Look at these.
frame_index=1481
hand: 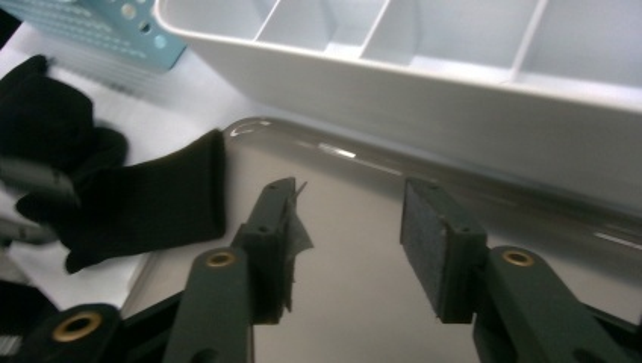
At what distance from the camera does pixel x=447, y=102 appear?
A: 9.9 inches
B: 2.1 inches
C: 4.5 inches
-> C: 4.5 inches
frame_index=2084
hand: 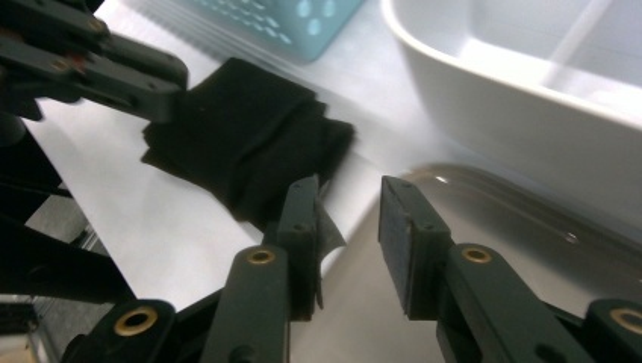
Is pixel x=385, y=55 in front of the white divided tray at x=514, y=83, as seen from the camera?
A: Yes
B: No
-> B: No
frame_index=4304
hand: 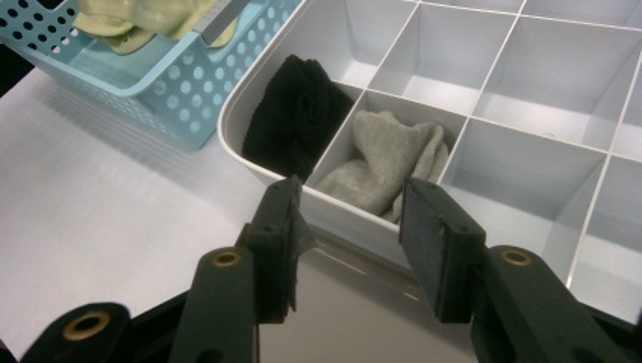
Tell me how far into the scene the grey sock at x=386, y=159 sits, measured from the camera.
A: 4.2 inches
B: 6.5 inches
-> B: 6.5 inches
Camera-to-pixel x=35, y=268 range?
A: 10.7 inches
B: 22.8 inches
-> A: 10.7 inches
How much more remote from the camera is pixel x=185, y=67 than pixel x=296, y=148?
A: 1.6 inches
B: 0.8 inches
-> A: 1.6 inches
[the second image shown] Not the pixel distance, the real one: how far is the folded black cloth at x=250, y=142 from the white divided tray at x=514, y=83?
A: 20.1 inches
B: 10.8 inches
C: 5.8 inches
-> C: 5.8 inches
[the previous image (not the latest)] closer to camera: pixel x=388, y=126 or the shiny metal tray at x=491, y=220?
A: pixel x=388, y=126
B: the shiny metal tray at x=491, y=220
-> B: the shiny metal tray at x=491, y=220
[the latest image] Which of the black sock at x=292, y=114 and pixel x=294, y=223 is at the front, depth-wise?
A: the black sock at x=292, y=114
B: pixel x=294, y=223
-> B: pixel x=294, y=223
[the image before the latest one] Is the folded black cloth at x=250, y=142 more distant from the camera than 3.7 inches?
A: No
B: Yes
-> B: Yes
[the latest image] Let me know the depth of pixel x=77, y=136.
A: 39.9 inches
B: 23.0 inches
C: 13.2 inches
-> C: 13.2 inches
